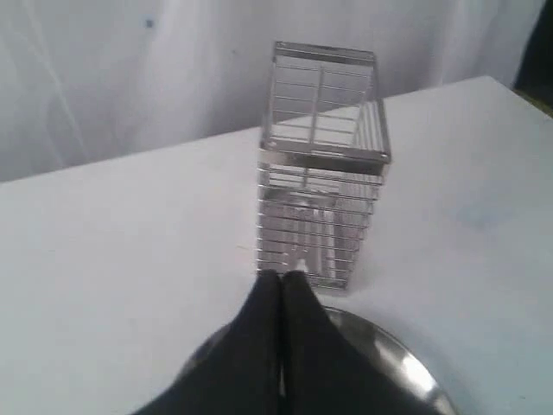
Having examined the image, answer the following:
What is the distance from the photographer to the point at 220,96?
72.3 centimetres

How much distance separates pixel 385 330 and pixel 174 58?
0.489 metres

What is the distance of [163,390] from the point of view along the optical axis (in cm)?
40.1

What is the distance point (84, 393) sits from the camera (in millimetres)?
396

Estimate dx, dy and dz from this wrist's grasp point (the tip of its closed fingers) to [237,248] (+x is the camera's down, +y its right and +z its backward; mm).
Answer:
(45, -50, -420)

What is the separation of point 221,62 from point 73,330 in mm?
447

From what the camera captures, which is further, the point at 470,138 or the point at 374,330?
the point at 470,138

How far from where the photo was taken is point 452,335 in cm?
44.8

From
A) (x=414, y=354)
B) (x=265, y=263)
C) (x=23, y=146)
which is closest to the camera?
(x=414, y=354)

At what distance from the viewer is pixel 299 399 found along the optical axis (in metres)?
0.063

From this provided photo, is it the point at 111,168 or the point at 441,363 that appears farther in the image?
the point at 111,168

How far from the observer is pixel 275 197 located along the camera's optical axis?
0.601 m

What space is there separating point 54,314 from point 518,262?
0.547 metres

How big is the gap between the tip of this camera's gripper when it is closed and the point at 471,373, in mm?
381

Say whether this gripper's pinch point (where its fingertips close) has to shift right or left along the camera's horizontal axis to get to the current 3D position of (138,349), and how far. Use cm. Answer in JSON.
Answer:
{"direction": "left", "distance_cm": 13.9}

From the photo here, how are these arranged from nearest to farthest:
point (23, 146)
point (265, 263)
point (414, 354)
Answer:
1. point (414, 354)
2. point (265, 263)
3. point (23, 146)

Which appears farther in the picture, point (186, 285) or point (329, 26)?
point (329, 26)

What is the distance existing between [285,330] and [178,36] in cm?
62.8

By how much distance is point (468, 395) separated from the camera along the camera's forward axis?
0.399 meters

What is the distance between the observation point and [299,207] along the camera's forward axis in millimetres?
586

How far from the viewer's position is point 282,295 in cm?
10.0

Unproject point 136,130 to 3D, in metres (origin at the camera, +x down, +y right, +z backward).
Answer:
(-0.095, -0.228, -0.698)

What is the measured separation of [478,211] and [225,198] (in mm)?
362

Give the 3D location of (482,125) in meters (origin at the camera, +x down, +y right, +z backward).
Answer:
(-0.117, 0.390, -0.807)

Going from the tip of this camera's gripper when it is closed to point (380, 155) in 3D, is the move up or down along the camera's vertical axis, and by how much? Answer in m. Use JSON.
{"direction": "up", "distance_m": 0.059}

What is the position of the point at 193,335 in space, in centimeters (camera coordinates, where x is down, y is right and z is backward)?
(15.4, -8.5, -44.5)

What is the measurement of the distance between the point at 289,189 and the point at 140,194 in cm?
21.3
